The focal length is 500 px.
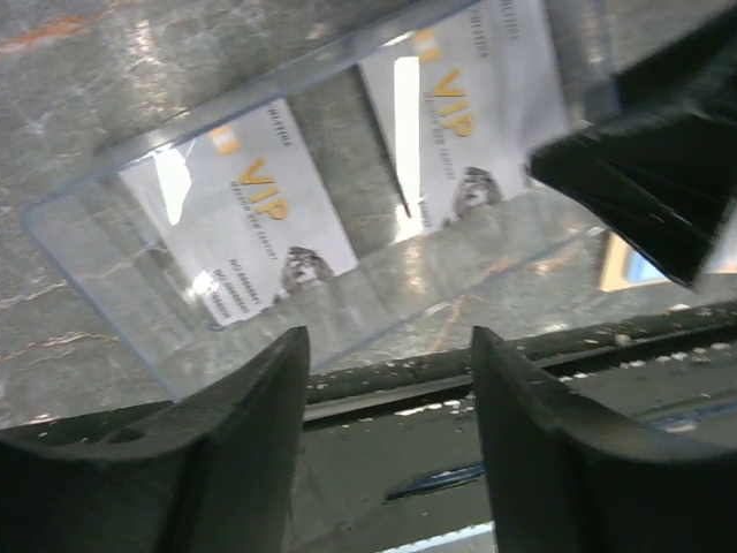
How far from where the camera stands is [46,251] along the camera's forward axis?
8.18 inches

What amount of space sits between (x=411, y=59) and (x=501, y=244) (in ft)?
0.330

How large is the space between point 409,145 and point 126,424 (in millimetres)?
198

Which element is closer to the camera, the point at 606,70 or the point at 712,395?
the point at 606,70

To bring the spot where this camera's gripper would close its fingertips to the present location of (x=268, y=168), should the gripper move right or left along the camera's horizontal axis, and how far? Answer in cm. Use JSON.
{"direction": "left", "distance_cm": 4.8}

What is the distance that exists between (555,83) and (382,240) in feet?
0.348

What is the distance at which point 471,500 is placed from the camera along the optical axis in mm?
328

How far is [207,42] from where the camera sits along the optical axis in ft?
0.615

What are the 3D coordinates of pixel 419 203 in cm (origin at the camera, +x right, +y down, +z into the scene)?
(2.4, -3.4, 23.3)

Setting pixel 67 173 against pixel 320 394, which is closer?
pixel 67 173

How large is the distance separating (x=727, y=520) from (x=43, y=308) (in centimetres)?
24.4

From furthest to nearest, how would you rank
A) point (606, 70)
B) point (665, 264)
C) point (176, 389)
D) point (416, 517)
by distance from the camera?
point (416, 517)
point (176, 389)
point (606, 70)
point (665, 264)

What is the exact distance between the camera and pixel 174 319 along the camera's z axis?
232mm

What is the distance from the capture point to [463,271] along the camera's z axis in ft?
0.834

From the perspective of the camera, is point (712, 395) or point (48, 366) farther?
point (712, 395)

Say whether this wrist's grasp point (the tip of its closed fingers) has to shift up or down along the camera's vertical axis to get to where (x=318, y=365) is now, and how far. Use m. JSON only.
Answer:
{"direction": "down", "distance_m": 0.027}

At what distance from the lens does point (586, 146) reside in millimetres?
170

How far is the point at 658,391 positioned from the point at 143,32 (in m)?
0.356

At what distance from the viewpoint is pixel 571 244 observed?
261 millimetres

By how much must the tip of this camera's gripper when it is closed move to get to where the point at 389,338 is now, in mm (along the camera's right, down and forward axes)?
(5, 13, 114)

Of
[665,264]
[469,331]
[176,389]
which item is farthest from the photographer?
[469,331]

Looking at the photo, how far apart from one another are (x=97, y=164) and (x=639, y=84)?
21.5 centimetres

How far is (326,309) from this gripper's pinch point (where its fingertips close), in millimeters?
101

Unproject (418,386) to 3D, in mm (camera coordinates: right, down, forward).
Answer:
(29, 64, 287)

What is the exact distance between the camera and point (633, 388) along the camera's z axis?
322 millimetres

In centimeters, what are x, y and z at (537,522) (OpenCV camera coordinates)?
(2.9, 4.2, 8.2)

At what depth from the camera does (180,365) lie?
244 mm
